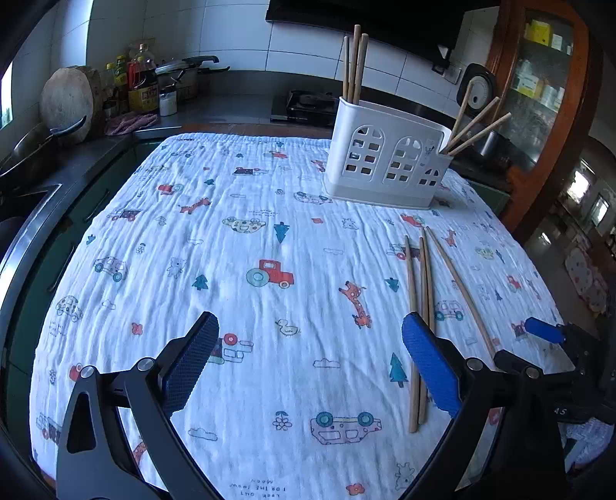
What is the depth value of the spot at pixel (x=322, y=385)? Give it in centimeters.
16.4 centimeters
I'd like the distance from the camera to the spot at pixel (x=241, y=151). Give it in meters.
0.423 meters
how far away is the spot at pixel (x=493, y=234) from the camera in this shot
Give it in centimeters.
38.9 centimeters
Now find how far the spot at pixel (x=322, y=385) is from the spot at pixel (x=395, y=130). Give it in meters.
0.302 meters
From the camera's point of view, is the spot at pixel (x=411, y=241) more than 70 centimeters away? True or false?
false
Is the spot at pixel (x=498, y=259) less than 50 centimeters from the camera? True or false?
true
